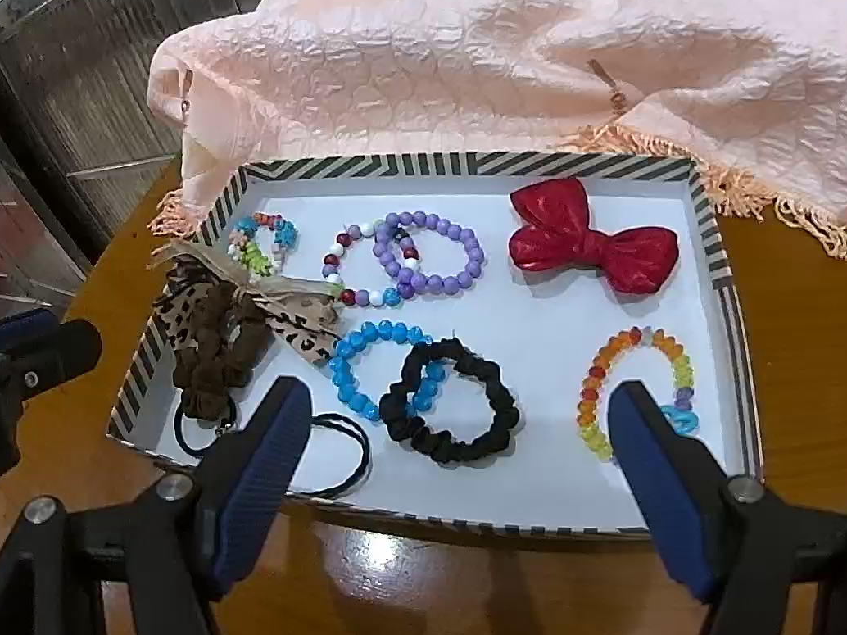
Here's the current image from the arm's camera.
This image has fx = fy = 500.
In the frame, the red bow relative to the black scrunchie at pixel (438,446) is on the right.
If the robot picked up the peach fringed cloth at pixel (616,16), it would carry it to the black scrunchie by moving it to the left in the frame.
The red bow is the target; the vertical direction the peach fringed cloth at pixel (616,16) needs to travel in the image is down.
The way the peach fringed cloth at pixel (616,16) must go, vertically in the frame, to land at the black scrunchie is down.
